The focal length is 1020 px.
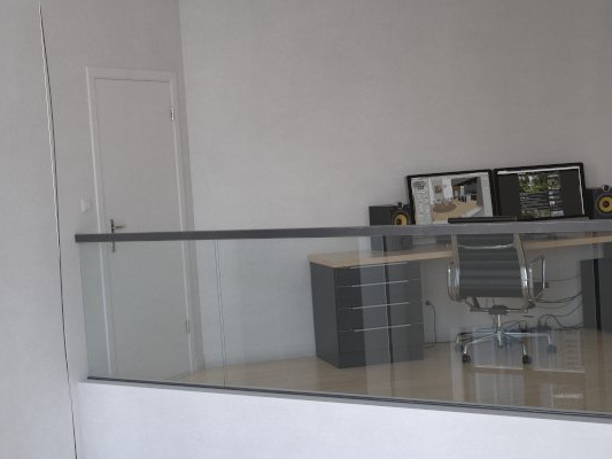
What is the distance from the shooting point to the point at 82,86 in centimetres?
622

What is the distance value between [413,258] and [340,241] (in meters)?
0.40

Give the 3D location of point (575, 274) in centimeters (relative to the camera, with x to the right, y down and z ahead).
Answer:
(122, 21, 479)

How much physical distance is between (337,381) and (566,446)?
1.21m

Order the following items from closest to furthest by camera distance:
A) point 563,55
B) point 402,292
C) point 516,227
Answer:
point 516,227 < point 402,292 < point 563,55

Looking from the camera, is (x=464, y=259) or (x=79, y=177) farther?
(x=79, y=177)

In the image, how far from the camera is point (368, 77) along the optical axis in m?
7.63

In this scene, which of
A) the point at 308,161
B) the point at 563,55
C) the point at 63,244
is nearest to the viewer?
the point at 63,244

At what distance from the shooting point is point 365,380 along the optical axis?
17.5 ft

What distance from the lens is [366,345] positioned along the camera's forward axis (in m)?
5.31

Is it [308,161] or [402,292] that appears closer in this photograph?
[402,292]

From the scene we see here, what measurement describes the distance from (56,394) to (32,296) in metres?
0.62

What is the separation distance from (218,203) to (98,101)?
135 centimetres

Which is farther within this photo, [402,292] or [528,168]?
[528,168]

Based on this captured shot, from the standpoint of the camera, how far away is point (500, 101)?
796 centimetres

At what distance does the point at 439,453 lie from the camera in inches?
200

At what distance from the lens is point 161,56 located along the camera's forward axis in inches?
275

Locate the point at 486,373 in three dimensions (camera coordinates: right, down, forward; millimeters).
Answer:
(861, 694, 5032)

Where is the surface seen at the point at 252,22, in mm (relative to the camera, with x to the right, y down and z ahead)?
(-390, -1496, 7343)

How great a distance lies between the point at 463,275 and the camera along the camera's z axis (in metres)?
5.04

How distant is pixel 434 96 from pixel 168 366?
10.3 feet

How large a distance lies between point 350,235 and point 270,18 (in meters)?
2.67

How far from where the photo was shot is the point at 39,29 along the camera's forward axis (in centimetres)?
588
